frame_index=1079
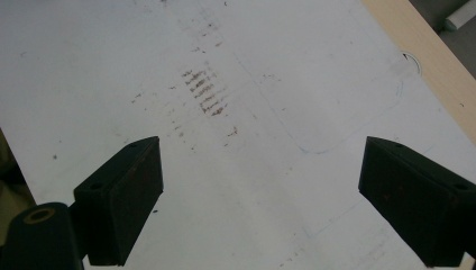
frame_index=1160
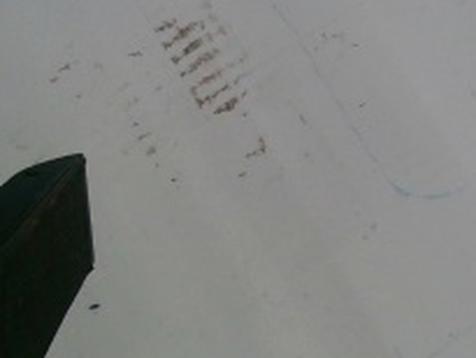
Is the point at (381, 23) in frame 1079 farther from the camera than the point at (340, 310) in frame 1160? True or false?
true
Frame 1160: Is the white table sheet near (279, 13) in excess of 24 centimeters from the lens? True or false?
true
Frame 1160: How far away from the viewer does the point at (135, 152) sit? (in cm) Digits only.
30.9
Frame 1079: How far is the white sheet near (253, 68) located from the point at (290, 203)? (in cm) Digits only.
18.1
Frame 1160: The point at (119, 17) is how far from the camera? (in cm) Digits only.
32.1
